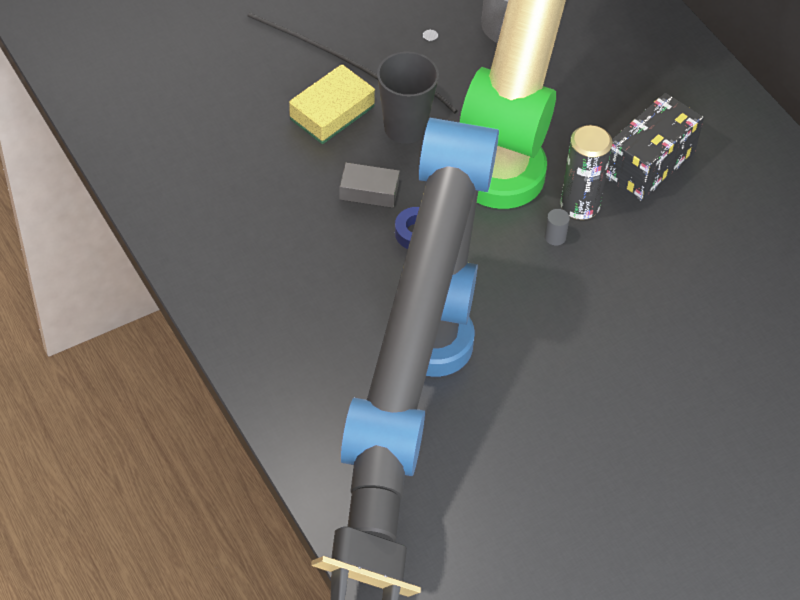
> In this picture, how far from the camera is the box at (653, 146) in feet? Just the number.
7.6
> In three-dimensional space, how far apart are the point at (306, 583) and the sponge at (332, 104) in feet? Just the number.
3.2
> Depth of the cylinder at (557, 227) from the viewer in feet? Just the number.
7.5
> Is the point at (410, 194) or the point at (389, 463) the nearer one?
point at (389, 463)
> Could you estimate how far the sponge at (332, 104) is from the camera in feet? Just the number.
7.9
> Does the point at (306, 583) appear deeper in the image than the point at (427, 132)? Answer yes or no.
Yes.
